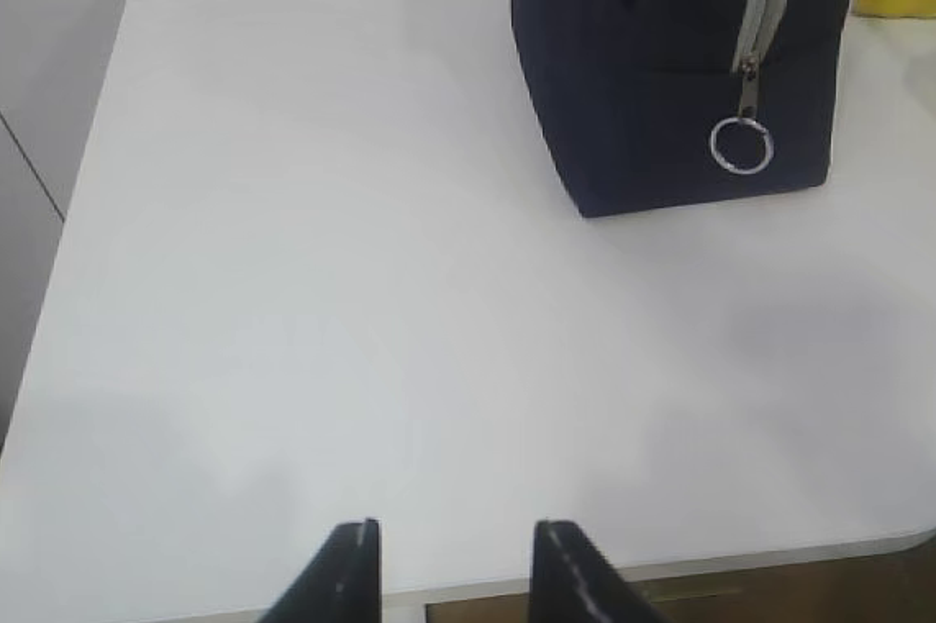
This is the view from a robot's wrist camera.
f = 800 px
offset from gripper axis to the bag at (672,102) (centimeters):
11.1 to the right / 5.1 up
